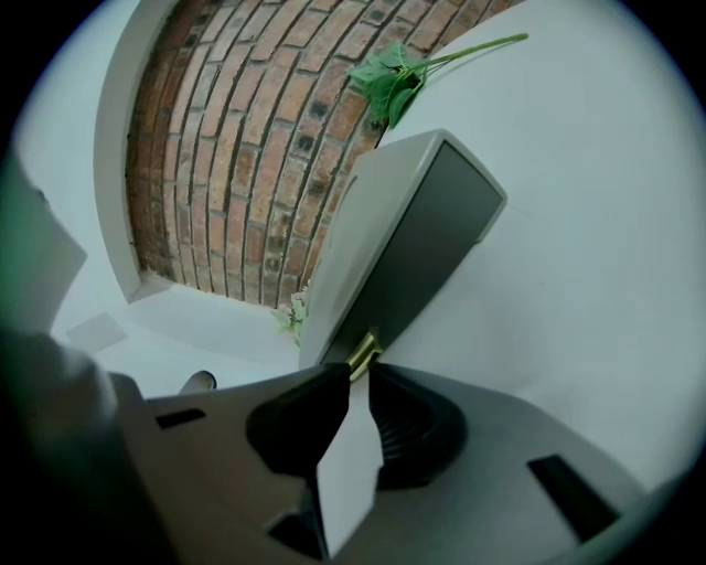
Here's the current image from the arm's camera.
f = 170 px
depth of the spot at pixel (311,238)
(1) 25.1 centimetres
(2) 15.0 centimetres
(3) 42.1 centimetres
3

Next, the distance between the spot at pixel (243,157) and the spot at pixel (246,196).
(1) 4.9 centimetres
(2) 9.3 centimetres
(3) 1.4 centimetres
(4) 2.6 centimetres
2

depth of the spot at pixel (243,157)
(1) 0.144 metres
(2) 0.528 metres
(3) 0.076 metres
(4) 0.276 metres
4

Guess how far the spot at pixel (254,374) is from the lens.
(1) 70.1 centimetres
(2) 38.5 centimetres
2

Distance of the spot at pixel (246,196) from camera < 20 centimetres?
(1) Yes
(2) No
2

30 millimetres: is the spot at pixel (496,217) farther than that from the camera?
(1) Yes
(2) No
1

